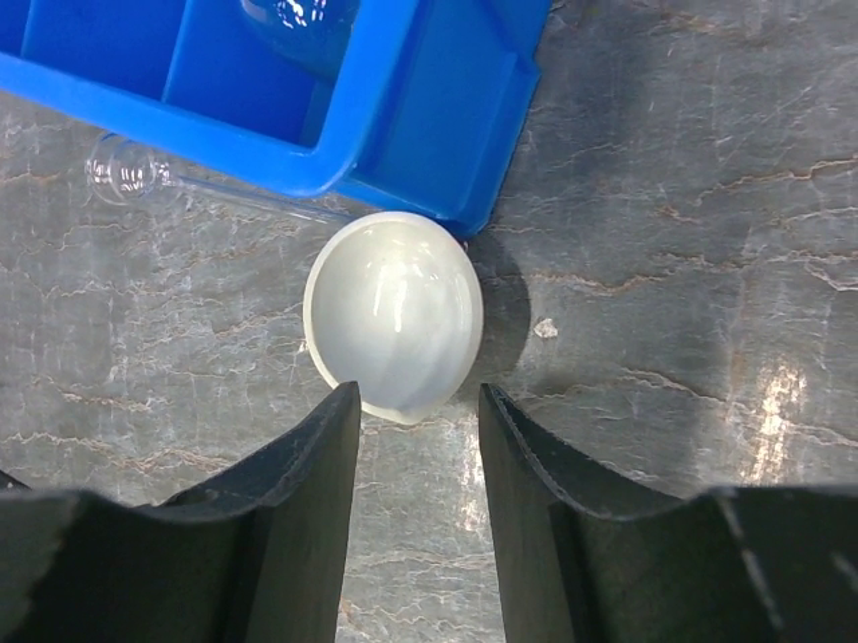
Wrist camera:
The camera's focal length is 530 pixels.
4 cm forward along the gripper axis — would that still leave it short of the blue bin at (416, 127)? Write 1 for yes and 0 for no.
0

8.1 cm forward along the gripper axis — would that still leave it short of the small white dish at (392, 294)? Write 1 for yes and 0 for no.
0

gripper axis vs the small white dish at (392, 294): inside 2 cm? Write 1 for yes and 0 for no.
1

